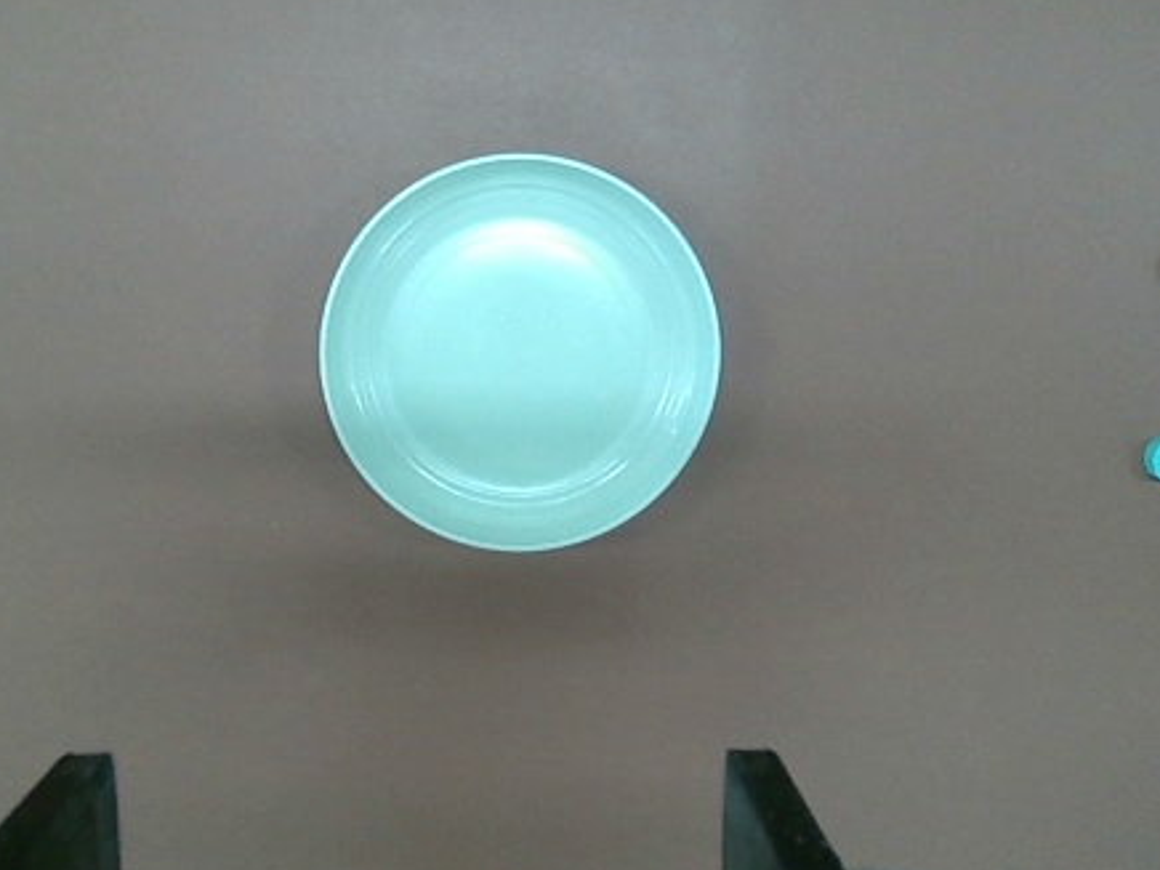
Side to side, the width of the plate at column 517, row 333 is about 19.8 centimeters.
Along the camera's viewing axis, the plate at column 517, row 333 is 52.8 centimeters out.
